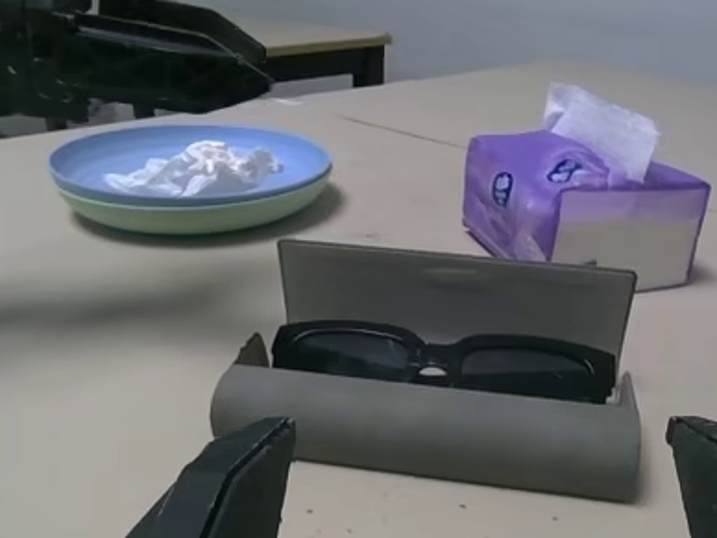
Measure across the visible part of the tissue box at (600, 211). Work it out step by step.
True size ≈ 14.2 cm
Opposite edges: (467, 181), (697, 234)
Size in the image = sqrt((697 - 467)^2 + (234 - 181)^2) = 236 px
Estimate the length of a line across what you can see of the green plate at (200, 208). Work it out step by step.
True size ≈ 15.0 cm
Opposite edges: (79, 215), (310, 203)
Size in the image = sqrt((310 - 79)^2 + (215 - 203)^2) = 231 px
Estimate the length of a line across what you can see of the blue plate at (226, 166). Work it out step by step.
True size ≈ 18.8 cm
Opposite edges: (50, 166), (329, 166)
Size in the image = 329 - 50 = 279 px
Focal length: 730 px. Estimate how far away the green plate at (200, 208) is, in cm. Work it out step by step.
Depth = focal length * true size / size in the image = 730 * 15.0 / 231 = 47.4 cm
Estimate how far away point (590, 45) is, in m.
1.65
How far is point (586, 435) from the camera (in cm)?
24.7
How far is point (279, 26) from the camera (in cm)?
162.0
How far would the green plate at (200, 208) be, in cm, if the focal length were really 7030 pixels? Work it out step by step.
Depth = focal length * true size / size in the image = 7030 * 15.0 / 231 = 456.5 cm
